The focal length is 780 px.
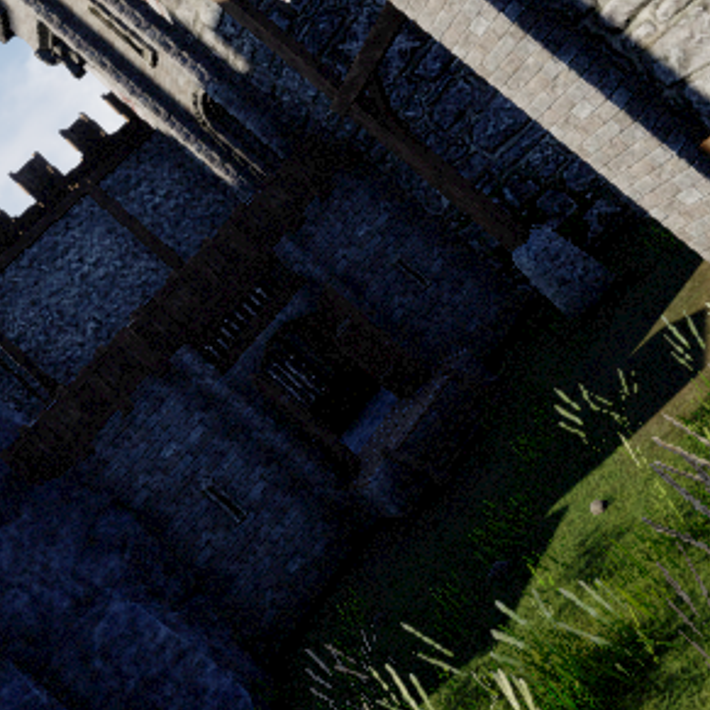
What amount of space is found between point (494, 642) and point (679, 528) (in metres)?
2.49

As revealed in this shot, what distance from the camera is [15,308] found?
2039 centimetres

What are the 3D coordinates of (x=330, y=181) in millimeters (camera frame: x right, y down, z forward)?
(-565, -3612, 15794)

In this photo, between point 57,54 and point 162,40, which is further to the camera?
point 57,54

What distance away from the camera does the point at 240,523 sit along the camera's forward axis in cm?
1427

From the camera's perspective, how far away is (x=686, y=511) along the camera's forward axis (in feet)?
23.9

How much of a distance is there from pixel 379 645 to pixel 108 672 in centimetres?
404

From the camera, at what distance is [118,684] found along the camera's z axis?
37.6 ft

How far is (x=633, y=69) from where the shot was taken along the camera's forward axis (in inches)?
345

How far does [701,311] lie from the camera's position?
32.4 ft

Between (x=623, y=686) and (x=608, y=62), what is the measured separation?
6174mm

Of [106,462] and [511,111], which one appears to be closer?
[106,462]

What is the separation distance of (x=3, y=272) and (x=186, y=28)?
874 cm

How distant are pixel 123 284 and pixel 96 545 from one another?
10.4 meters

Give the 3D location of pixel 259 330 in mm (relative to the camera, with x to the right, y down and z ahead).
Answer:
(-1932, -537, 15192)

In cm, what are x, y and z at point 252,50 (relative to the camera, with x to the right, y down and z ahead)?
(-223, -658, 1595)

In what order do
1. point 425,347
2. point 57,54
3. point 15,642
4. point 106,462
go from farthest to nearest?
point 57,54 → point 425,347 → point 106,462 → point 15,642

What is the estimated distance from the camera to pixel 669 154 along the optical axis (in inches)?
346

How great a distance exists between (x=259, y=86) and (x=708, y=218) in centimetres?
1073

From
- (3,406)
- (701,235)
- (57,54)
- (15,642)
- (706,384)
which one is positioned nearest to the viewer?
(706,384)

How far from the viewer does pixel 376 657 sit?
1043 centimetres

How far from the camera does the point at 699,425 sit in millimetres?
7632
